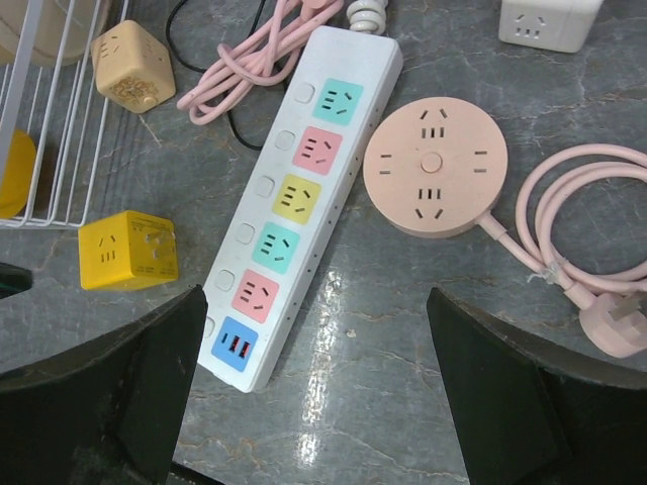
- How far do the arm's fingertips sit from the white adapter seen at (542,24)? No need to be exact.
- About 26 cm
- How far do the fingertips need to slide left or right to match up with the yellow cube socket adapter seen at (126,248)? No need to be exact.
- 16 cm left
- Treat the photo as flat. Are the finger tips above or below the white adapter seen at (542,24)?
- Below
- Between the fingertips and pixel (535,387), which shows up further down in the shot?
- Pixel (535,387)
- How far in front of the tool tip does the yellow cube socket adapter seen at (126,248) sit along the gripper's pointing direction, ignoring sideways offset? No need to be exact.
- About 13 cm
